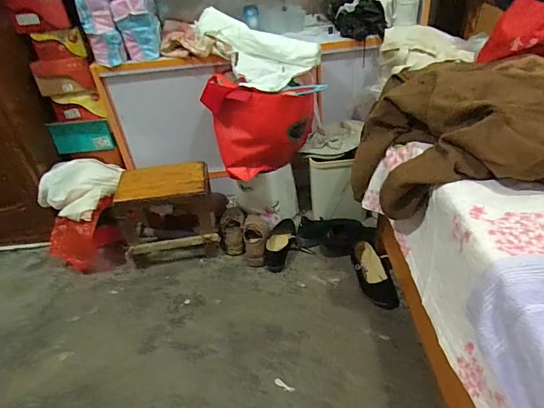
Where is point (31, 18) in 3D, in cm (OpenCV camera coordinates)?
(-72.8, -56.4, 121.3)

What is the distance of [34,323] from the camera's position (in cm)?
120.2

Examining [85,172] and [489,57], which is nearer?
[489,57]

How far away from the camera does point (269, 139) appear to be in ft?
4.08

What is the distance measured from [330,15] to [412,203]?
878mm

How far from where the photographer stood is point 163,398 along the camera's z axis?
104.1 cm

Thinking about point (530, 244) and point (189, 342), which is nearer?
point (530, 244)

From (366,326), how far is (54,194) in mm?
1093

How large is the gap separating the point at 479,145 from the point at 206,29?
0.91 m

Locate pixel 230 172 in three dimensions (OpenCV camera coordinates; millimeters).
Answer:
(-139, -105, 1310)

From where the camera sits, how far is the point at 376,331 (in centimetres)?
111.1

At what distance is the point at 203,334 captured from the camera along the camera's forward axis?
1.14 metres

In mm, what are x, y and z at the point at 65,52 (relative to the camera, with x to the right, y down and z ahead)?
(-695, -512, 1346)

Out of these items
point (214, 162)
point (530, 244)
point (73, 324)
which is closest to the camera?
point (530, 244)

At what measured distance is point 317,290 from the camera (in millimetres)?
1259

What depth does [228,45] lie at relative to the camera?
50.16 inches

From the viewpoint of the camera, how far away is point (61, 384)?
3.586 ft

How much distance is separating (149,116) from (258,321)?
81.9 cm

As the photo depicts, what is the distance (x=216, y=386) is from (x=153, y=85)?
97.2 centimetres

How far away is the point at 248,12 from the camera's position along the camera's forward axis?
4.491ft

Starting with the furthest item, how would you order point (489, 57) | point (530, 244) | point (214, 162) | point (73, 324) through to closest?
point (214, 162) > point (73, 324) > point (489, 57) > point (530, 244)

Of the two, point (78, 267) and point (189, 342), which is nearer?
point (189, 342)

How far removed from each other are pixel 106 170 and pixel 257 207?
0.56 meters
